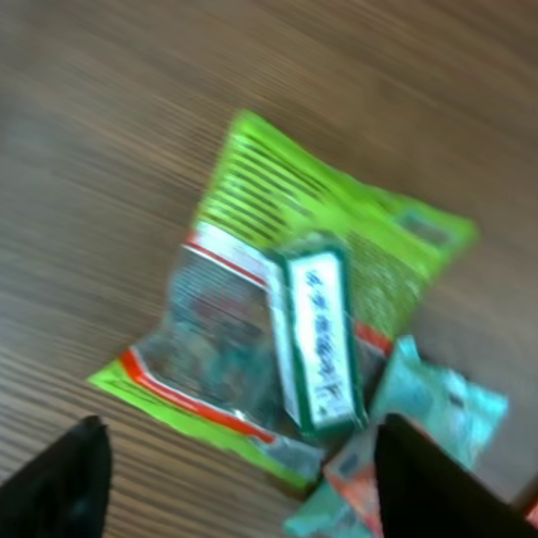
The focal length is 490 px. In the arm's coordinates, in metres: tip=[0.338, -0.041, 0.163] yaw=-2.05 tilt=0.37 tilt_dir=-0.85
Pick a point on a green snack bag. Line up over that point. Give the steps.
Green snack bag: pixel (193, 374)
Where the gripper would land: (202, 307)
Gap right in the picture ≈ -0.004 m
Gap up in the picture ≈ -0.034 m
Picture right, in the arm's axes = (cos(yaw), sin(yaw)) = (cos(-2.05), sin(-2.05)) = (-0.461, -0.887)
Picture up, in the arm's axes = (-sin(yaw), cos(yaw)) = (0.887, -0.461)
Move = gap right × picture right + gap up × picture up = -0.004 × (-0.461, -0.887) + (-0.034) × (0.887, -0.461) = (-0.028, 0.019) m
Target = tip + move = (0.338, -0.041) + (-0.028, 0.019) = (0.310, -0.022) m
Distance to move = √((-0.028)² + 0.019²) = 0.034 m
Lined up already (within 0.02 m)? 0.034 ≥ 0.02, so no
